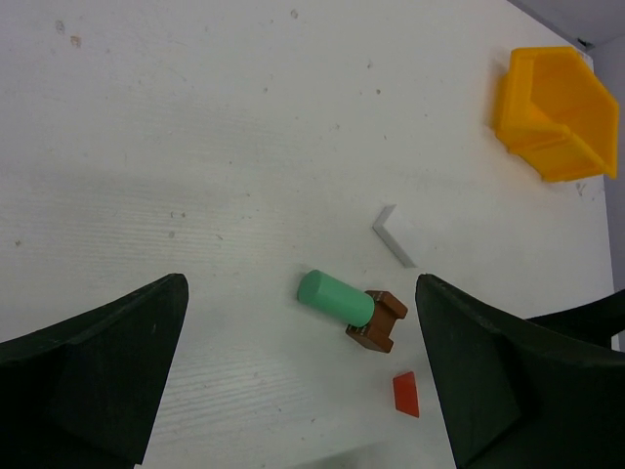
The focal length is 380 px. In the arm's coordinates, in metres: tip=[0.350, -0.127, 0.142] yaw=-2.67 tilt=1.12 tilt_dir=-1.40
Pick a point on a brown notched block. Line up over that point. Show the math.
Brown notched block: at (372, 336)
Where the gripper would land: (198, 305)
Error right in the picture ~ 0.137 m
Error up in the picture ~ -0.024 m
Picture right, in the arm's axes = (cos(yaw), sin(yaw)) = (cos(-2.67), sin(-2.67)) = (-0.891, -0.454)
Picture up, in the arm's axes = (-sin(yaw), cos(yaw)) = (0.454, -0.891)
Move = error right * picture right + error up * picture up = 0.137 * (-0.891, -0.454) + (-0.024) * (0.454, -0.891) = (-0.133, -0.041) m
New position = tip + move = (0.350, -0.127) + (-0.133, -0.041) = (0.217, -0.168) m
Distance to move = sqrt((-0.133)**2 + (-0.041)**2) = 0.139 m
Lined up before moving (within 0.02 m)? 0.139 >= 0.02, so no
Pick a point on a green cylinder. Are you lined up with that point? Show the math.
Green cylinder: at (322, 292)
Where the gripper would land: (198, 305)
Error right in the picture ~ 0.087 m
Error up in the picture ~ 0.010 m
Picture right, in the arm's axes = (cos(yaw), sin(yaw)) = (cos(-2.67), sin(-2.67)) = (-0.891, -0.454)
Picture up, in the arm's axes = (-sin(yaw), cos(yaw)) = (0.454, -0.891)
Move = error right * picture right + error up * picture up = 0.087 * (-0.891, -0.454) + 0.010 * (0.454, -0.891) = (-0.073, -0.048) m
New position = tip + move = (0.350, -0.127) + (-0.073, -0.048) = (0.277, -0.175) m
Distance to move = sqrt((-0.073)**2 + (-0.048)**2) = 0.087 m
Lined up (within 0.02 m)? 0.087 >= 0.02, so no
